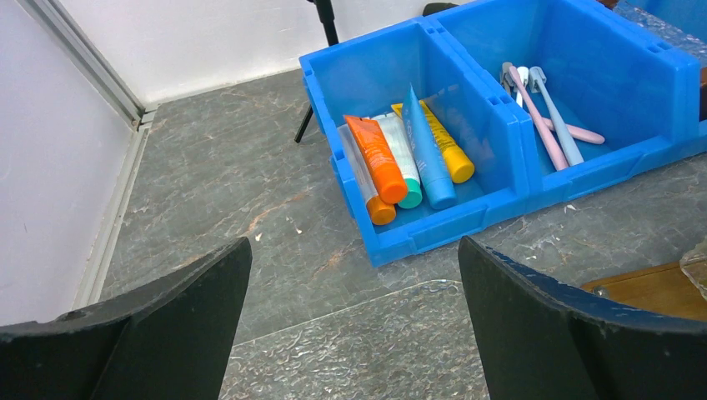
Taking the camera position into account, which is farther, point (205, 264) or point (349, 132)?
point (349, 132)

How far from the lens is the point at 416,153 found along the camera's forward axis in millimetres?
392

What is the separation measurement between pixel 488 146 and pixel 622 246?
0.154 meters

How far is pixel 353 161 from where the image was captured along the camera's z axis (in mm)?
412

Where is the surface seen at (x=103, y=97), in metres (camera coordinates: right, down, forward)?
(-0.420, -0.171, 0.588)

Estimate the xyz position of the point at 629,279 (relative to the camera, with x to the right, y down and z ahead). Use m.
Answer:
(0.217, 0.063, 0.286)

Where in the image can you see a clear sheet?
[358,350]

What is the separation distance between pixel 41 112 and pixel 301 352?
1.525ft

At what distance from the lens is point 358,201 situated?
0.293 metres

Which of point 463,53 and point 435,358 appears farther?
point 463,53

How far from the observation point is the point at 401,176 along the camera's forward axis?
0.355m

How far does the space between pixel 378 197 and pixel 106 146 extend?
478mm

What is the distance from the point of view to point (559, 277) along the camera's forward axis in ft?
1.061

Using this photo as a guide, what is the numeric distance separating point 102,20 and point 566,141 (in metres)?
0.655

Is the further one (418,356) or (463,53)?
(463,53)

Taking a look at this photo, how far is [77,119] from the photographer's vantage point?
1.725 feet

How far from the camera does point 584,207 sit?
360 millimetres

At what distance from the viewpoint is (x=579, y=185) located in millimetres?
330
